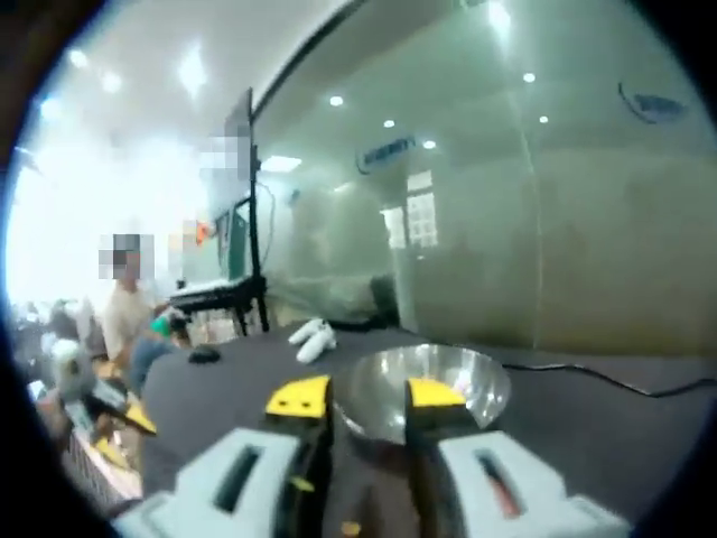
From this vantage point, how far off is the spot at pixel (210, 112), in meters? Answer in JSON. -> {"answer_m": 1.892}
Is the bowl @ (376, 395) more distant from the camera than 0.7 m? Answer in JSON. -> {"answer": false}
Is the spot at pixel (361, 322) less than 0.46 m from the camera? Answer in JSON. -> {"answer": false}
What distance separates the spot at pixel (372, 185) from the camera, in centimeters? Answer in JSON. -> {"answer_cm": 71.5}
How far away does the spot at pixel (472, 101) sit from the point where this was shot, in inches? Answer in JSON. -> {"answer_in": 16.6}
